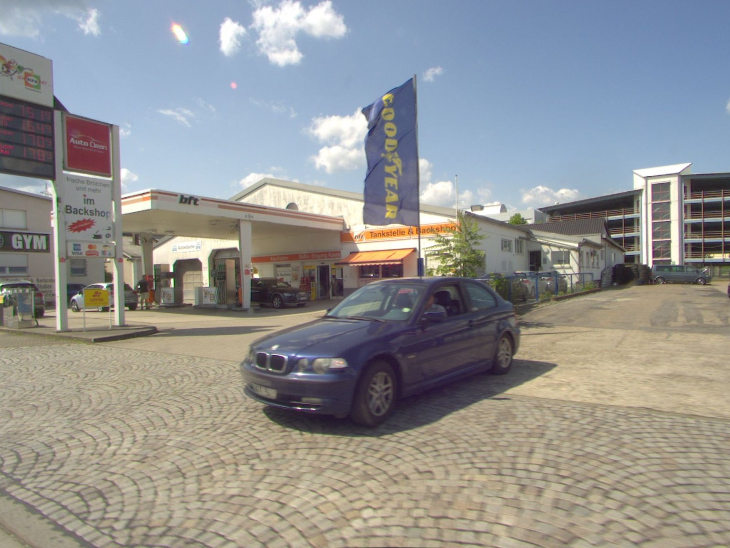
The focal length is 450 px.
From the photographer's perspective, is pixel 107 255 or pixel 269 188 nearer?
pixel 107 255

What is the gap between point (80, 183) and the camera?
13.6m

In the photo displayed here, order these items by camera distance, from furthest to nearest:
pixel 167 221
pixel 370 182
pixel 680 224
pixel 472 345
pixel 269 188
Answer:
1. pixel 680 224
2. pixel 269 188
3. pixel 167 221
4. pixel 370 182
5. pixel 472 345

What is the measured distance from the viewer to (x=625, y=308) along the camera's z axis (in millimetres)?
16167

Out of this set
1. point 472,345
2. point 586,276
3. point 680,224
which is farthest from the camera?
point 680,224

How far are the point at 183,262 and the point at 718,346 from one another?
37692 millimetres

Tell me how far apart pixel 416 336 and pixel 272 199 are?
28.5 m

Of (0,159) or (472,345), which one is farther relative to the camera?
(0,159)

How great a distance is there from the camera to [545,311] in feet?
51.5

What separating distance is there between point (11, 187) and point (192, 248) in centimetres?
1204

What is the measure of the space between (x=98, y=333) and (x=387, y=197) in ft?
27.0

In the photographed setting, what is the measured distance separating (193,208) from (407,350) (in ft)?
56.8

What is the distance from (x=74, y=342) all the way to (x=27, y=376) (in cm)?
407

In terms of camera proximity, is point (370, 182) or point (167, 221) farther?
point (167, 221)

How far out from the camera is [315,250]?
29.3 m

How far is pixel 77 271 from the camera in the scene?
44.8 m

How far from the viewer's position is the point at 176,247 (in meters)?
38.6

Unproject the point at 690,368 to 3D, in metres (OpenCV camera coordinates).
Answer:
(4.95, 1.38, 6.54)

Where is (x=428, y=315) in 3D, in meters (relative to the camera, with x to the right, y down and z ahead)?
(0.71, 0.44, 4.92)

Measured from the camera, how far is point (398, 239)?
25.6 m

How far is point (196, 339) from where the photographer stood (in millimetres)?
11708

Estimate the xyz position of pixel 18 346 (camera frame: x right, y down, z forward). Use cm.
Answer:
(-794, 161, 1069)

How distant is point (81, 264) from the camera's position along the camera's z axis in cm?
4512
